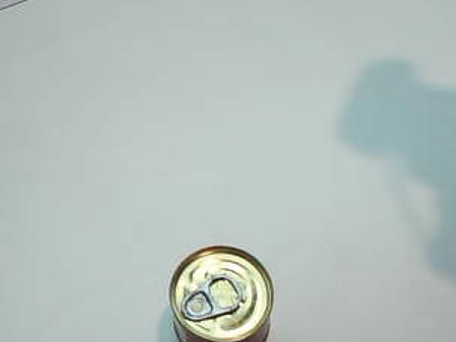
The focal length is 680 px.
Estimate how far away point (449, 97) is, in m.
0.520
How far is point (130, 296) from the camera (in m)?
0.439
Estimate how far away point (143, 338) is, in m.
0.420
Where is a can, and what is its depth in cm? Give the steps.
Location: (220, 294)
Edge pixels: (173, 316), (270, 316)
Apparent size = 270 - 173 = 97 px
Actual size ≈ 4.9 cm
Distance from the camera = focal length * actual size / apparent size = 680 * 4.9 / 97 = 34.4 cm
